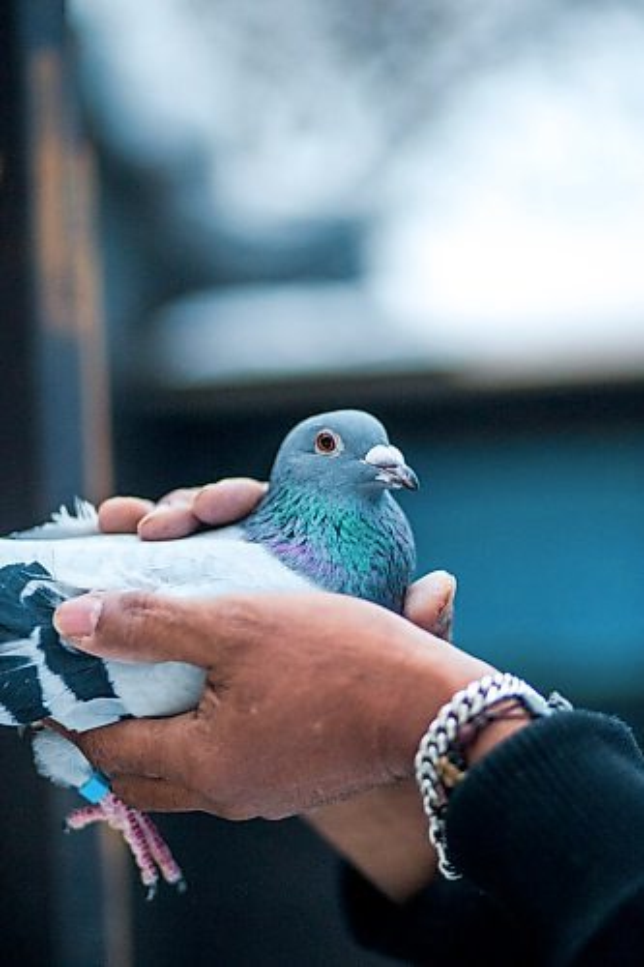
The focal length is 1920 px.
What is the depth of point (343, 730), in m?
0.675
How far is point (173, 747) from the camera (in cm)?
69.2
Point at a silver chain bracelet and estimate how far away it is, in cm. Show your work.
Pixel: (461, 737)
Endpoints: (430, 840), (511, 675)
Span in pixels = √((511 - 430)² + (840 - 675)²) = 184 px
Real span ≈ 6.3 cm
Depth = focal length × real span / span in pixels = 1920 × 6.3 / 184 = 65.7 cm
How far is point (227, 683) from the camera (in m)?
0.681
